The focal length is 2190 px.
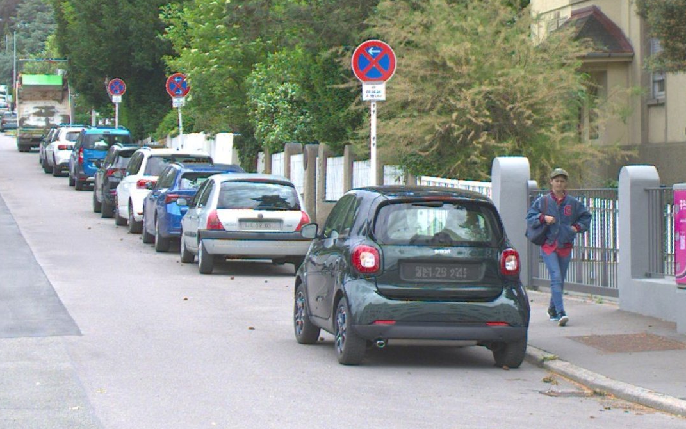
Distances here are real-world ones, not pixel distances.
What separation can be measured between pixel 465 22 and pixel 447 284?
16.6 m

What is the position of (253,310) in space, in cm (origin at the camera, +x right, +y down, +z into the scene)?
(-103, 109, 2513)

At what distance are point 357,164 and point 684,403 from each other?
82.8 ft

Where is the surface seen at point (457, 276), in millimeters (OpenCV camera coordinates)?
(975, 527, 18827)

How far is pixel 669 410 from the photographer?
1644 centimetres

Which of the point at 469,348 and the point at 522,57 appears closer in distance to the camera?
the point at 469,348

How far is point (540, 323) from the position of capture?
76.1 ft

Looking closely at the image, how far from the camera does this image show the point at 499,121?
34.3 metres

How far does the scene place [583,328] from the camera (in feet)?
73.5

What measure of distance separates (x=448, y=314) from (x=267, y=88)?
1309 inches

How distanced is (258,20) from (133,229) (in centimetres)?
481

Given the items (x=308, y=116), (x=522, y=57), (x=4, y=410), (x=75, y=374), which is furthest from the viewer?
(x=308, y=116)

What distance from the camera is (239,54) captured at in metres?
51.8

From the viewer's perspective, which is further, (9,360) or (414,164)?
(414,164)

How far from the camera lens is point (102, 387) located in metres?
16.9

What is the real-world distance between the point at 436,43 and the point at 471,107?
119 centimetres

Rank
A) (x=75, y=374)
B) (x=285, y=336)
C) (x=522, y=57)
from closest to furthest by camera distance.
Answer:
(x=75, y=374), (x=285, y=336), (x=522, y=57)

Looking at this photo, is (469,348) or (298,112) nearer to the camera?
(469,348)

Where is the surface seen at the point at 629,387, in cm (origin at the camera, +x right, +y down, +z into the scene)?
(229, 137, 1763)

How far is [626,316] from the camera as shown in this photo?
23580 mm

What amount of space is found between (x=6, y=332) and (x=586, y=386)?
655cm

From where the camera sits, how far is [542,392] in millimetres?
17746

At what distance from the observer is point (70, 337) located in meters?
21.0
